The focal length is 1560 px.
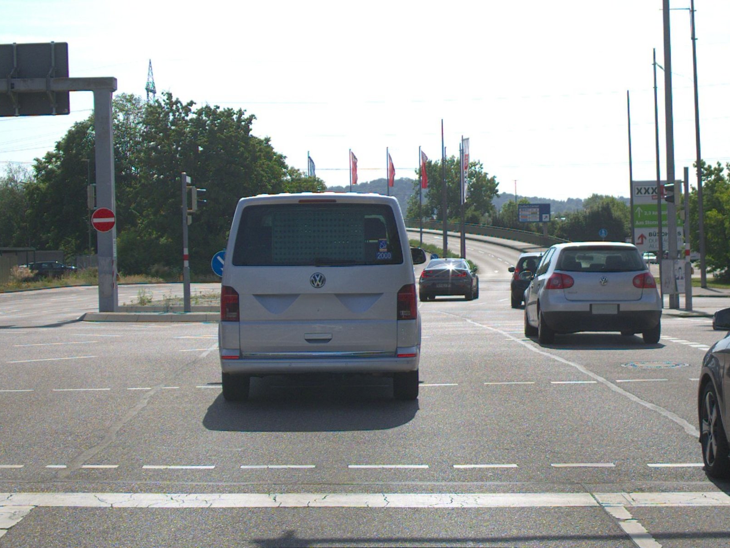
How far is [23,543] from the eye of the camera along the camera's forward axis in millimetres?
7974

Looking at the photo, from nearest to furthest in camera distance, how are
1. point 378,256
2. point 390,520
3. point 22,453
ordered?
point 390,520 → point 22,453 → point 378,256

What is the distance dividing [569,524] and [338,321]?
5.32 m

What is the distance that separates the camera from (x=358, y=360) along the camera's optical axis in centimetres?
1350

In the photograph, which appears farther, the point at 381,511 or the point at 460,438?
the point at 460,438

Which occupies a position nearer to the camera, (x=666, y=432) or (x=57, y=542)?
(x=57, y=542)

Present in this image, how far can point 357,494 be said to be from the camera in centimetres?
946

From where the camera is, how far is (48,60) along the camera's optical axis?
3962 centimetres

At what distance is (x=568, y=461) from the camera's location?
10.8 m

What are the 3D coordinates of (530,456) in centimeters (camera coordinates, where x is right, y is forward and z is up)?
(117, 1107, -128)

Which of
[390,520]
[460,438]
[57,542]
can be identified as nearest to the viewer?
[57,542]

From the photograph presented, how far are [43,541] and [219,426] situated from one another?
16.6 ft

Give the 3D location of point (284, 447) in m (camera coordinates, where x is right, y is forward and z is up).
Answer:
(-0.59, 11.50, -1.26)

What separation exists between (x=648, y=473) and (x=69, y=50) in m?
31.4

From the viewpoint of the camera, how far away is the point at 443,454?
11.0 m

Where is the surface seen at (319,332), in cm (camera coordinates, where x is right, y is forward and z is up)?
(-39, 1347, -50)

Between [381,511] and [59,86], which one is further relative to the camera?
[59,86]

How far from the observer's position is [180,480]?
10.0 m

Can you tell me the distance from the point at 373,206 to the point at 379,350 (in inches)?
49.1

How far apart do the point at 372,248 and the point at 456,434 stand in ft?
6.93

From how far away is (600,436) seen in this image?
12.0 meters

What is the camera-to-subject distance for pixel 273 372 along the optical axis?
13444 millimetres

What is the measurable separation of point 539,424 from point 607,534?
4.67 meters
